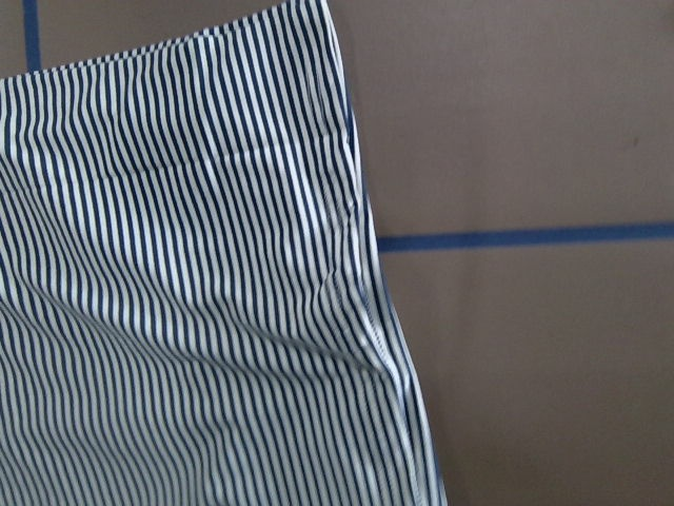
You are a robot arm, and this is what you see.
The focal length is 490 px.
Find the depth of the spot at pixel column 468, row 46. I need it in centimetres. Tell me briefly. Approximately 28.4 cm.
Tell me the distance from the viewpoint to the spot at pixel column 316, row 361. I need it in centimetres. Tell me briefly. Somewhere near 28.6 cm.
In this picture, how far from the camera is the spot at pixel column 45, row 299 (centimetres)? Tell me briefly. I'd say 30.5 cm.
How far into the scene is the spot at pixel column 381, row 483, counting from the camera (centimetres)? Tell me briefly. Close to 28.6 cm.
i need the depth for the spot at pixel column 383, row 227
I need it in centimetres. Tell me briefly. It's roughly 29.1 cm from the lens.
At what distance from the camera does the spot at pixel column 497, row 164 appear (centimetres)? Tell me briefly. About 28.4 cm.
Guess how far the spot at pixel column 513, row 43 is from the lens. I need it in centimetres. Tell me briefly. The spot at pixel column 513, row 43 sits about 28.2 cm away.
